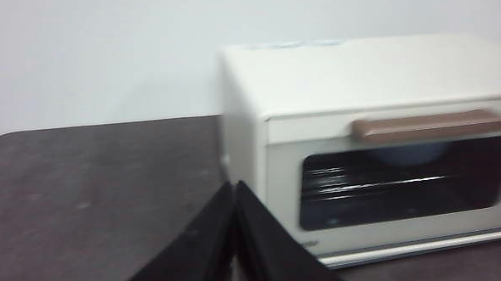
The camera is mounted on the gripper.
What's the along-axis gap between the gripper tips and the beige handle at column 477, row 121? -> 19.0 cm
left or right to line up w/ the beige handle? -> right
